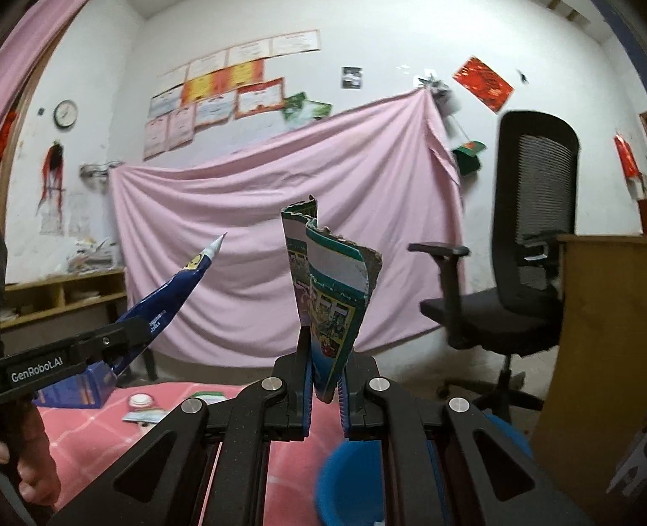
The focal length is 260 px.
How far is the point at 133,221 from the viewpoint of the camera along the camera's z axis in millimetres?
1123

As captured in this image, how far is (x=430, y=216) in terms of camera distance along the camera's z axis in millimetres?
1055

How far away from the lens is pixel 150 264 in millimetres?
1123

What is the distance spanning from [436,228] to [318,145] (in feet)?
2.081

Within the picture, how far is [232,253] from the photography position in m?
1.089

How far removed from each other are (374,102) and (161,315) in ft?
4.049

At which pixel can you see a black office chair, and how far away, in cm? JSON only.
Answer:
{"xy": [509, 297], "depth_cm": 44.1}

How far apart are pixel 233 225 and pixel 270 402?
1123 mm

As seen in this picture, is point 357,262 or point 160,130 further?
point 160,130

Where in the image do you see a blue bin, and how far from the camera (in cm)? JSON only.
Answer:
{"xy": [352, 483], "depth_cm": 25.8}

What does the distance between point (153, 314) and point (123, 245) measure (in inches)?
54.38

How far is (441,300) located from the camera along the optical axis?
0.770m

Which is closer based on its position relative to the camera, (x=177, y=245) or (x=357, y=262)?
(x=357, y=262)

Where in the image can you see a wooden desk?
[600,330]

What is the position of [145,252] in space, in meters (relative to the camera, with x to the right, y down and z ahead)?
(-0.924, -0.056, 1.123)

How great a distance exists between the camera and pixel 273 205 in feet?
3.525

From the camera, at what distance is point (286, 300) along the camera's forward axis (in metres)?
1.111

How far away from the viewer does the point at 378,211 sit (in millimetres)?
1067

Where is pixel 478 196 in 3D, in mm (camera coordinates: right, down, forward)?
(721, -313, 1027)

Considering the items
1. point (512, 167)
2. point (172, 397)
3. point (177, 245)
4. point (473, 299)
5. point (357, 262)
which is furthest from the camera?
point (177, 245)
